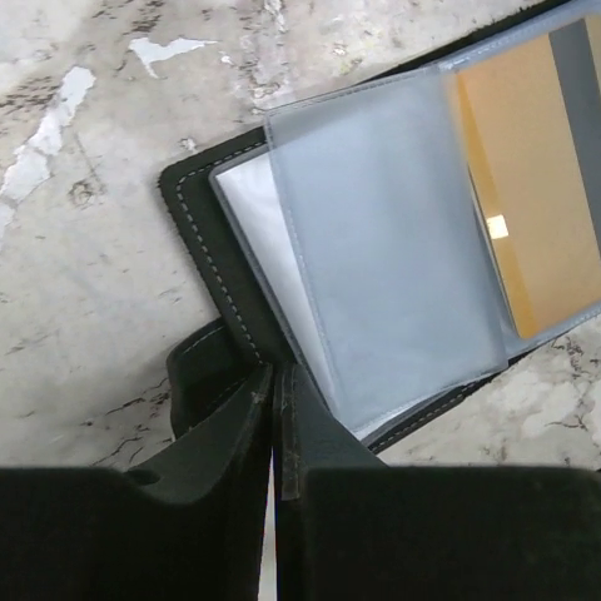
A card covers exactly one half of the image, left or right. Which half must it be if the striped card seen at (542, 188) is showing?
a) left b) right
a
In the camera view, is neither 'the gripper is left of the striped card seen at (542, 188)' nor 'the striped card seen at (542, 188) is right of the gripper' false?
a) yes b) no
a
